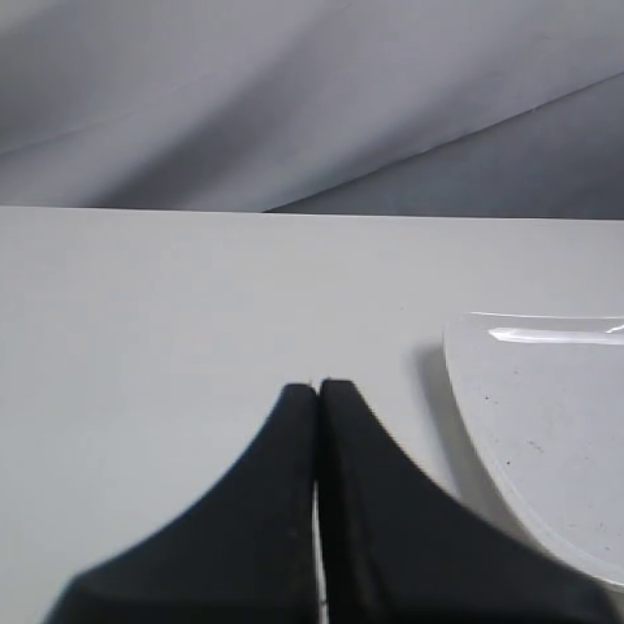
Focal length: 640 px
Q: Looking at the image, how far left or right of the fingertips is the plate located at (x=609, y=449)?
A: 6.9 in to the right, more or less.
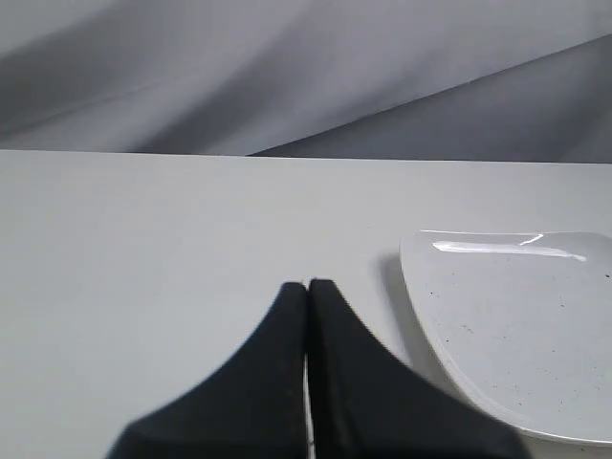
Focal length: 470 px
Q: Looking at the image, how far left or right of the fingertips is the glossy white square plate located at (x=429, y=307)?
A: 4.2 in to the right, more or less.
